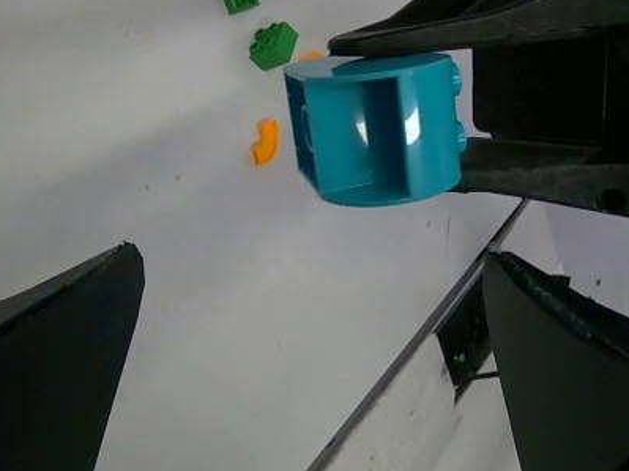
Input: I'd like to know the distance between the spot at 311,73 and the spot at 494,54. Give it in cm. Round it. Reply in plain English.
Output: About 10 cm, straight-line.
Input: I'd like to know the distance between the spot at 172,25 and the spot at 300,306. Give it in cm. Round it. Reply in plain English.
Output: About 26 cm, straight-line.
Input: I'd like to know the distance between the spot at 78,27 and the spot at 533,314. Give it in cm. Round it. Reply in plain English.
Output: About 38 cm, straight-line.
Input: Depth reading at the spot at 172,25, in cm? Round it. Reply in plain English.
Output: It's about 46 cm away.
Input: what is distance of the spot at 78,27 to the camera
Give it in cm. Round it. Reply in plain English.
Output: 40 cm, roughly.
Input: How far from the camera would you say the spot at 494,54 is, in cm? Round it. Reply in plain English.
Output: Estimated at 22 cm.
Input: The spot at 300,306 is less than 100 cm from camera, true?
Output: Yes
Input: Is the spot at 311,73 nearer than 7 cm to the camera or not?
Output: No
